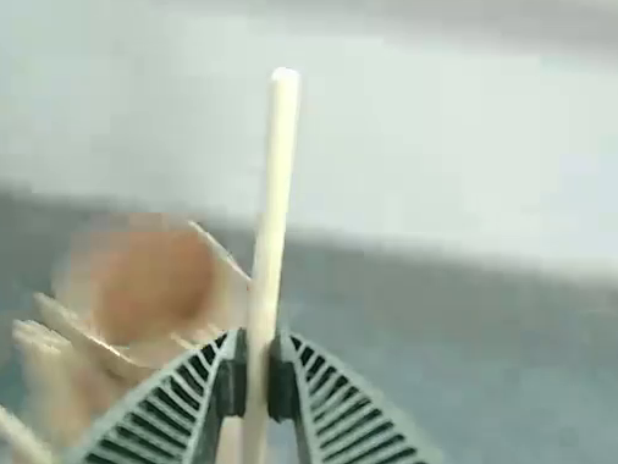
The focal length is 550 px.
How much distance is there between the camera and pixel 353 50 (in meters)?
0.39

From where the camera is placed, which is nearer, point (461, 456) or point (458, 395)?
point (461, 456)

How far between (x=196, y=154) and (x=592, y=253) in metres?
0.37

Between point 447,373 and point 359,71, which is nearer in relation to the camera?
point 359,71

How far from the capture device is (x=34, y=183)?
0.52 meters

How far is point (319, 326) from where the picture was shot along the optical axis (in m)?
0.47

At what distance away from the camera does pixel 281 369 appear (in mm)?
116

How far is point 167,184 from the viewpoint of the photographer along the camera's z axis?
496 mm

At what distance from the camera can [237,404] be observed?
0.391 ft

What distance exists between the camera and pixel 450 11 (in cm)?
36.0

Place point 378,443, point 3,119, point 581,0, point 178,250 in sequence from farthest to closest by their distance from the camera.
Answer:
1. point 3,119
2. point 581,0
3. point 178,250
4. point 378,443

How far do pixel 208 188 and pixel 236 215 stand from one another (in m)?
0.04

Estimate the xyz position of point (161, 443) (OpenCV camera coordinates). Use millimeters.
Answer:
(-24, 34, 89)

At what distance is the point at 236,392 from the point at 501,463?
341mm

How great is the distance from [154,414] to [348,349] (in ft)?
1.20

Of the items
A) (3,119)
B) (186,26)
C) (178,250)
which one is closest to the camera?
(178,250)

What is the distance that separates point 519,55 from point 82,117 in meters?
0.34

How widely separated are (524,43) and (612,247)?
22.9 centimetres

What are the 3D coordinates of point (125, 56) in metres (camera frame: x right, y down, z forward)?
(-0.136, -0.130, 0.408)

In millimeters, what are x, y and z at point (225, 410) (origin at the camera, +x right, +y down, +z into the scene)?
(-17, 36, 112)

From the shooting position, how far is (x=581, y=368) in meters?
0.45

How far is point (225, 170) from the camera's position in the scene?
1.566ft

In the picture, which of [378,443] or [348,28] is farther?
[348,28]
